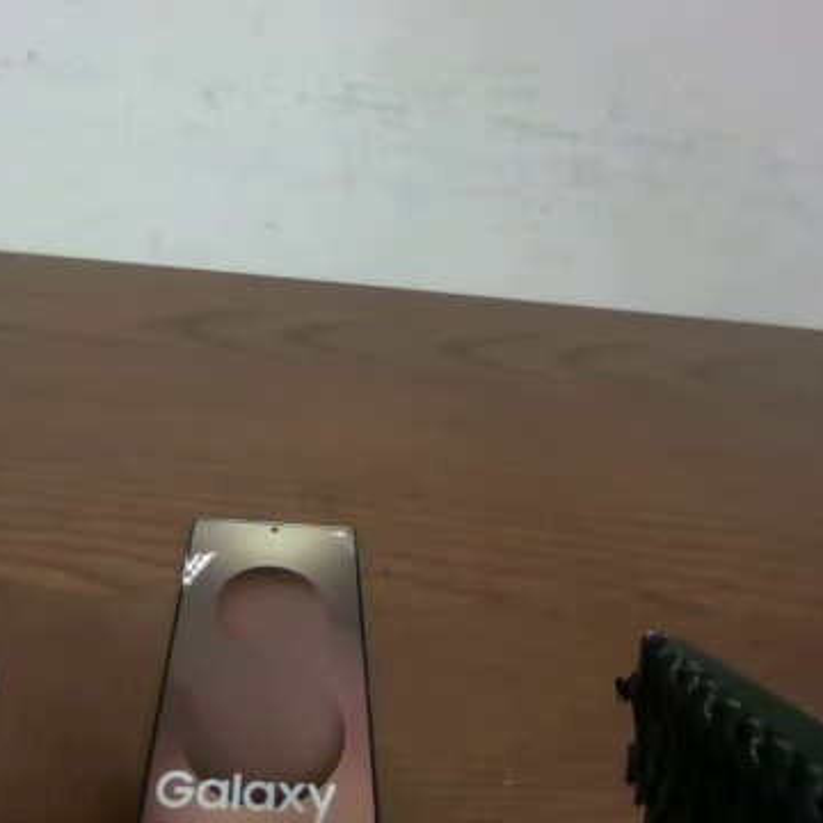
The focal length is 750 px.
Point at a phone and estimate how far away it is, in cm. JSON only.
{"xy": [261, 732], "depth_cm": 25.7}
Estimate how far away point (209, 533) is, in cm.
33.7
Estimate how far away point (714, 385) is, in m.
0.562
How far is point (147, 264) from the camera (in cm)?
60.1
